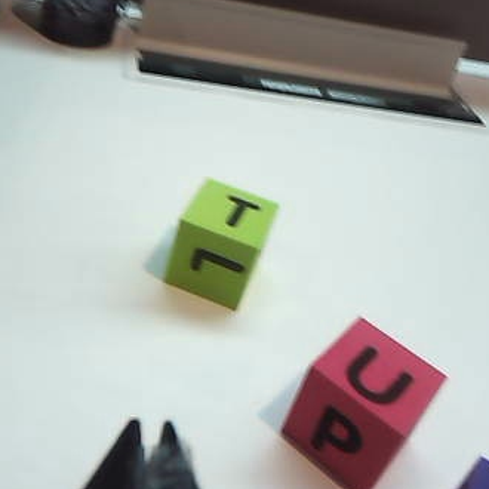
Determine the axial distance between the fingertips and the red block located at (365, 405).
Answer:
The remaining forward travel before the fingers are even with the red block located at (365, 405) is 15.0 cm.
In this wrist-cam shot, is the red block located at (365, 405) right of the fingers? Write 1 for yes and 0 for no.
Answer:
1
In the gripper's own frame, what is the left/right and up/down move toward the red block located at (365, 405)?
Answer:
Aligning the claw with the red block located at (365, 405) in the gripper frame takes 7.5 cm to the right and 15.5 cm down.
